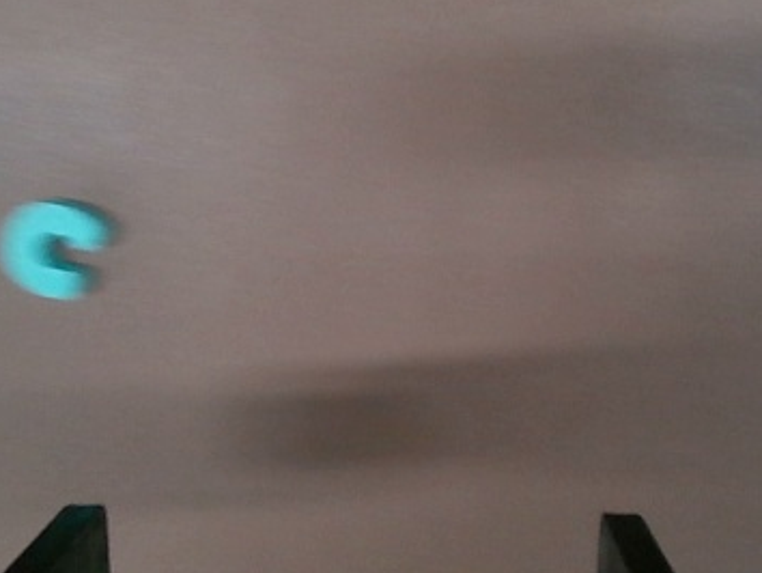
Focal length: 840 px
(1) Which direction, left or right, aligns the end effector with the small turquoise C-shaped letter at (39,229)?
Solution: That's left.
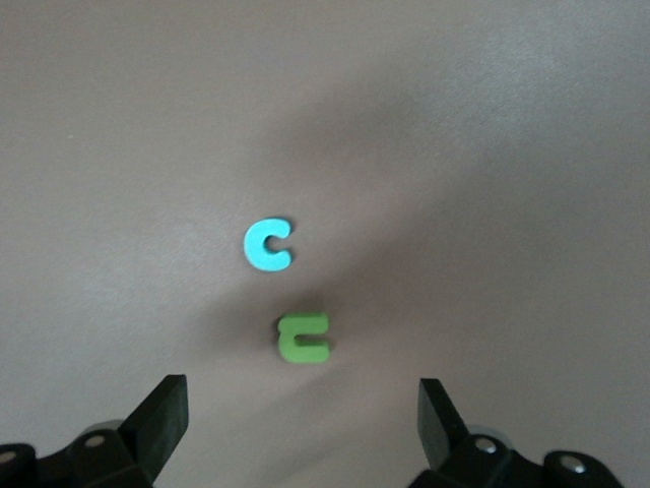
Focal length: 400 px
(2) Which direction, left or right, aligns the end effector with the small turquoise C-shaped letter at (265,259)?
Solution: That's left.
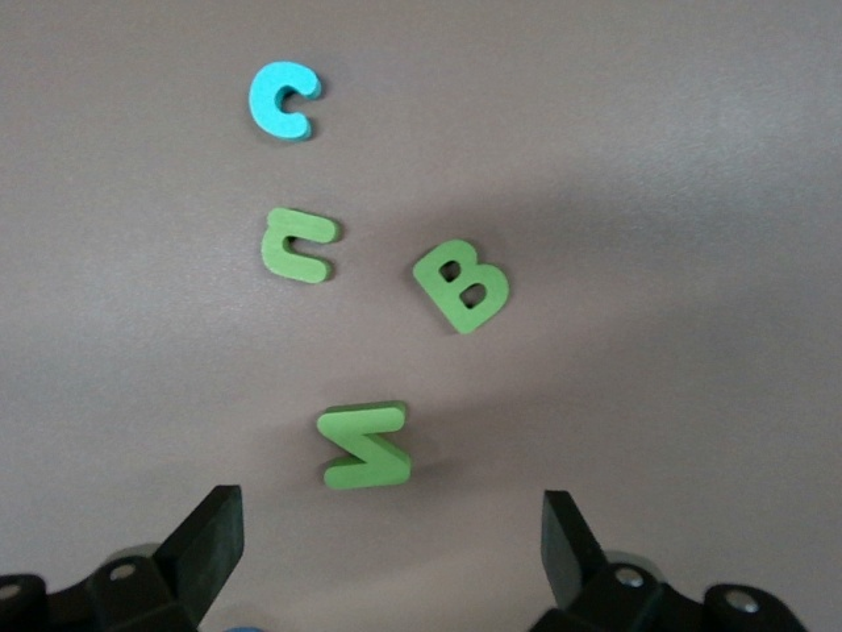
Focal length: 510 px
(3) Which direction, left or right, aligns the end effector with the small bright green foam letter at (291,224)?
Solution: That's left.
